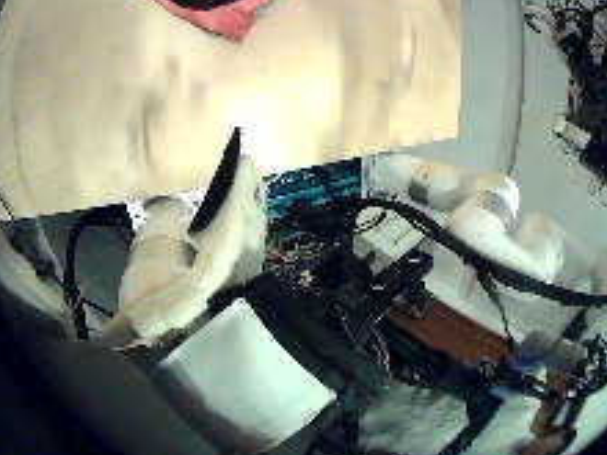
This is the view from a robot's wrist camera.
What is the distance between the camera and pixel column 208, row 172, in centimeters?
Roughly 27.6 centimeters.
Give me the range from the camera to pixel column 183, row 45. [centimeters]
Pixel column 183, row 45 sits about 17.3 centimeters away.
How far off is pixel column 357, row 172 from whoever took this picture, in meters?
The depth is 0.461 meters.
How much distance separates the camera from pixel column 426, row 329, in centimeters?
Maybe 124.6 centimeters.
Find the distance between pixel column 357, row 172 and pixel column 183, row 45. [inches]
Straight line: 16.2 inches.
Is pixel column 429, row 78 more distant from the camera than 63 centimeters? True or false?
False
